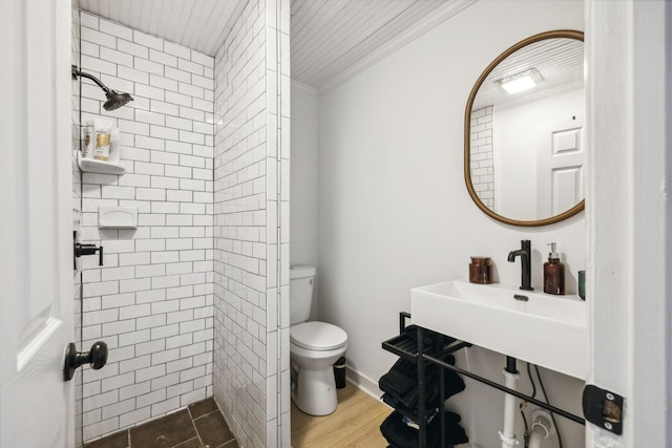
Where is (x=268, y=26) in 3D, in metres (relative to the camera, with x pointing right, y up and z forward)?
(-0.33, 0.98, 1.38)

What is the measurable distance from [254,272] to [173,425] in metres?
1.21

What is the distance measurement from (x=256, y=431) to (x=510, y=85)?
2174 mm

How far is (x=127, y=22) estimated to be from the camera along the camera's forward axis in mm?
1761

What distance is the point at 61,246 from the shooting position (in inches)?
24.1

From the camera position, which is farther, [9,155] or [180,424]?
[180,424]

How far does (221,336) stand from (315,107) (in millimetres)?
2113

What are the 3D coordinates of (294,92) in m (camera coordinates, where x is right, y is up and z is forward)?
(-0.37, 1.19, 2.52)

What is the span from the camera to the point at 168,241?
1.91 m

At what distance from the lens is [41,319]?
488 mm

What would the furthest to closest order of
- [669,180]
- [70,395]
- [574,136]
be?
1. [574,136]
2. [70,395]
3. [669,180]

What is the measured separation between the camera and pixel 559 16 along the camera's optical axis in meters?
1.22

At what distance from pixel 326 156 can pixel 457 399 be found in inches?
80.0

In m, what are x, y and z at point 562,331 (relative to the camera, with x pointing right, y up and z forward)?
(0.71, -0.34, 0.88)

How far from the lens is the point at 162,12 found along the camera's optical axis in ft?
5.45

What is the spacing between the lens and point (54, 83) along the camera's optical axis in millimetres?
562

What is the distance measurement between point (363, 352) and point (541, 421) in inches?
45.0

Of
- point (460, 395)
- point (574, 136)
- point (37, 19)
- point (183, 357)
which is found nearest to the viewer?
point (37, 19)

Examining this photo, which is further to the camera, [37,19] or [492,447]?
[492,447]

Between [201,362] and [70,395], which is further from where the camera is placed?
[201,362]

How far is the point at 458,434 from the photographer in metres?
1.43

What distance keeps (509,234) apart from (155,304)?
7.12ft

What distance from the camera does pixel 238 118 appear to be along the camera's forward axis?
1686 mm
